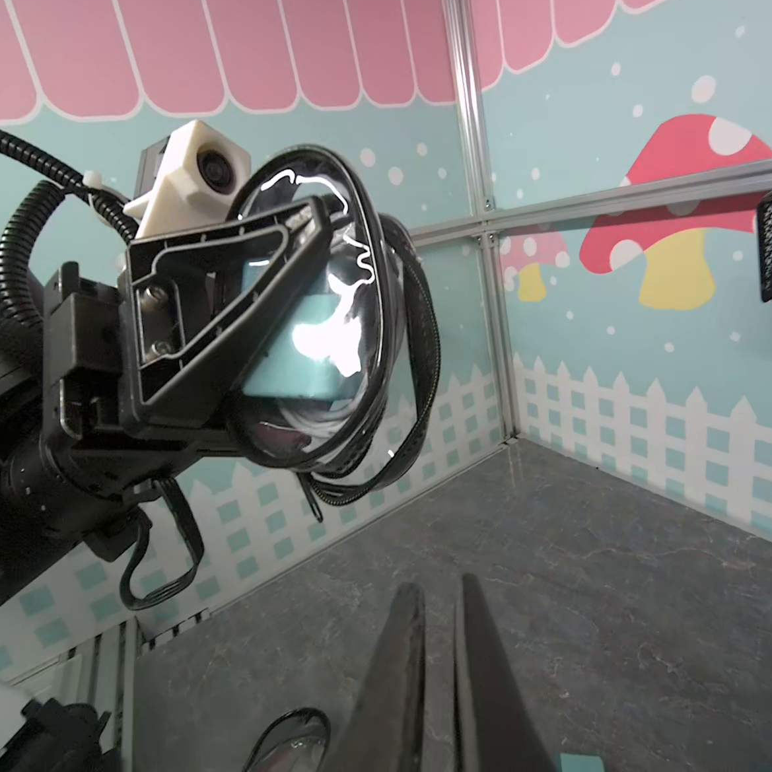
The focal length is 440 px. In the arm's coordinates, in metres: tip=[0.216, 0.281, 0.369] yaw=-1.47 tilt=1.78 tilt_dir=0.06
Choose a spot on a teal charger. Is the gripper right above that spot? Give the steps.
Teal charger: pixel (292, 374)
Spot straight below the gripper: below the picture
Gap right in the picture ≈ -0.040 m
Gap up in the picture ≈ 0.061 m
Picture right, in the arm's axes = (cos(yaw), sin(yaw)) = (cos(-1.47), sin(-1.47)) = (0.101, -0.995)
Picture up, in the arm's axes = (-sin(yaw), cos(yaw)) = (0.995, 0.101)
Move = gap right × picture right + gap up × picture up = -0.040 × (0.101, -0.995) + 0.061 × (0.995, 0.101) = (0.057, 0.046) m
Target = tip + move = (0.216, 0.281) + (0.057, 0.046) = (0.273, 0.327) m
Length of the move = √(0.057² + 0.046²) = 0.073 m
Lined up (within 0.02 m)? 0.073 ≥ 0.02, so no
